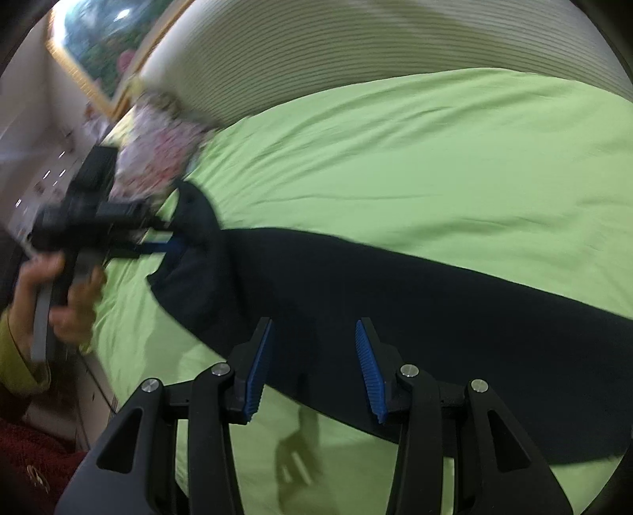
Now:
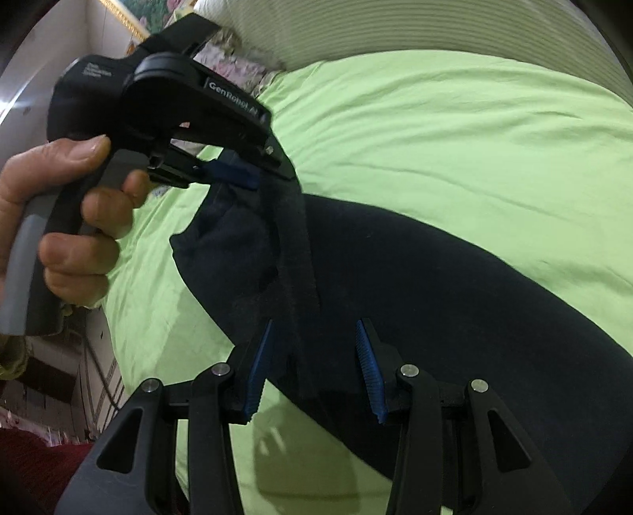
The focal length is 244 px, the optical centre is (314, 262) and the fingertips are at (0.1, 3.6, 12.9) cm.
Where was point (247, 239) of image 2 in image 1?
[202, 266]
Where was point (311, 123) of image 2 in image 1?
[239, 173]
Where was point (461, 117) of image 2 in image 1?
[341, 144]
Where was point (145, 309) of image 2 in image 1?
[132, 338]
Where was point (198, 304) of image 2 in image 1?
[179, 324]
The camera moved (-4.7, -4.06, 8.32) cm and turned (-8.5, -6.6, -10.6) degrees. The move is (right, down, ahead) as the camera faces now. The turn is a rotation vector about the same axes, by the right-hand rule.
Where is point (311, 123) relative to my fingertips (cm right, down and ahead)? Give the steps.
In image 1: (239, 173)
Lens distortion: too large to triangulate
Depth ≈ 28.2 cm
Right of the camera ≈ -0.4 cm
Down from the camera ≈ -18.1 cm
Offset = (right, down, depth) - fingertips = (-0.4, -18.1, 28.2) - (0.1, 3.6, 12.9) = (-0.5, -21.7, 15.3) cm
If I closed now, would that point be between the fingertips? no
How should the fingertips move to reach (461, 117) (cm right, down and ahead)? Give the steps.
In image 1: (341, 144)
Lens distortion: too large to triangulate
Depth ≈ 18.6 cm
Right of the camera ≈ 15.2 cm
Down from the camera ≈ -15.1 cm
Offset = (right, down, depth) - fingertips = (15.2, -15.1, 18.6) - (0.1, 3.6, 12.9) = (15.1, -18.7, 5.7) cm
If I closed now, would that point be between the fingertips? no
